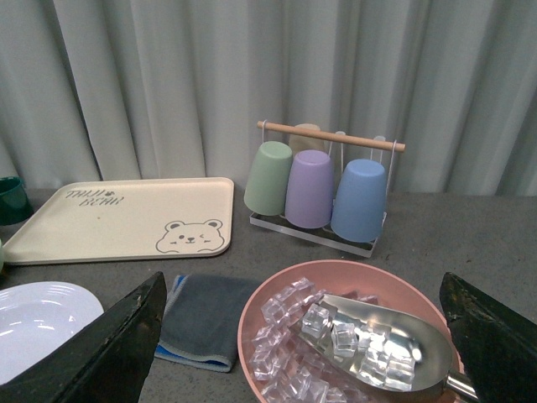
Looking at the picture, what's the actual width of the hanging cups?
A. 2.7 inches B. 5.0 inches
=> A
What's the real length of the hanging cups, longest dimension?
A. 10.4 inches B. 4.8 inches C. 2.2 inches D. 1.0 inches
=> B
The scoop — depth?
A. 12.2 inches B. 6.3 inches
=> A
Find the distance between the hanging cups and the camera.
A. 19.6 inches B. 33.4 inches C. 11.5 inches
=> A
